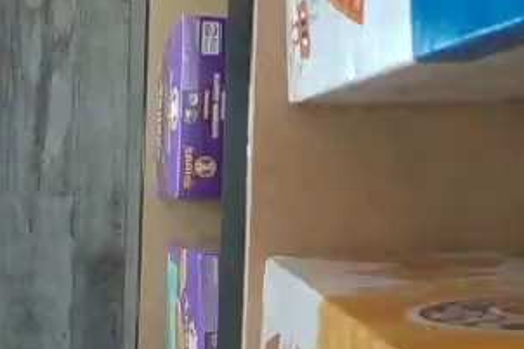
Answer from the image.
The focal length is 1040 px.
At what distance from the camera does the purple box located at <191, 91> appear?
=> 30.8 inches
